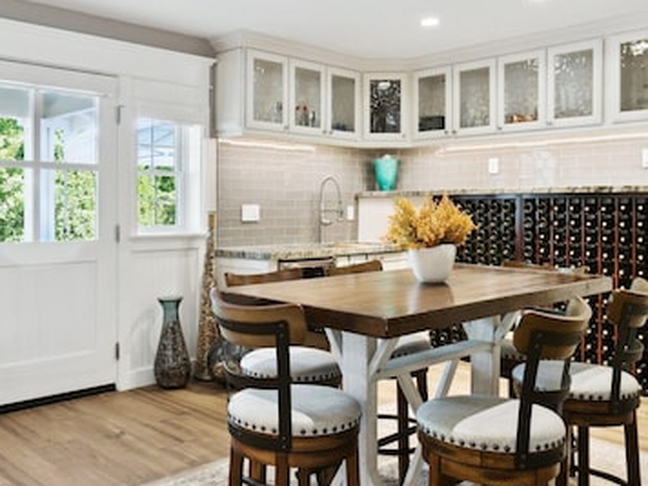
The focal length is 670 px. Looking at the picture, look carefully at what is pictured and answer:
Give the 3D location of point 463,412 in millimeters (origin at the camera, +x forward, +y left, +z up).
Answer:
(2185, -431, -528)

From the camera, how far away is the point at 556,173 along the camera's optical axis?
5.54 meters

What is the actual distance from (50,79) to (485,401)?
330cm

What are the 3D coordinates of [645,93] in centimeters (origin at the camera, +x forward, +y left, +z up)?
(464, -213, 100)

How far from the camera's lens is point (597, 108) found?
4.84m

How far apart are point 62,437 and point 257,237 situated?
234cm

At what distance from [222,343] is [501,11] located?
2954mm

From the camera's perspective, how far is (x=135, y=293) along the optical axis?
184 inches

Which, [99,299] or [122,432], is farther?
[99,299]

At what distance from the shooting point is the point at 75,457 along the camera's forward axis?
11.0ft

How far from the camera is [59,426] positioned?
12.5 feet

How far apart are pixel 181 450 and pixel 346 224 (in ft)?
10.4

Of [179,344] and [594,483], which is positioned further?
[179,344]

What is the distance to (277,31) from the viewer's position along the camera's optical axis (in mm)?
4902

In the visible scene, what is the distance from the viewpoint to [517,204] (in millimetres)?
5277

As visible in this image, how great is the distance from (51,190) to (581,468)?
132 inches

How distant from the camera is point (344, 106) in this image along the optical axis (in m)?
5.79

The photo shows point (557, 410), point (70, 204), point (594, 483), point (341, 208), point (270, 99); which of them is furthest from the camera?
point (341, 208)

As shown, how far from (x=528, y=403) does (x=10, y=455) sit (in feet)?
8.68

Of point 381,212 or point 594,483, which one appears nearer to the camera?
point 594,483

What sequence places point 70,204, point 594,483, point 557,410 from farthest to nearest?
point 70,204 → point 594,483 → point 557,410

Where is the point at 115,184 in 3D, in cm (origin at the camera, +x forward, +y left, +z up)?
(451, 143, 40)

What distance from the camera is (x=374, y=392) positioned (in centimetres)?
238
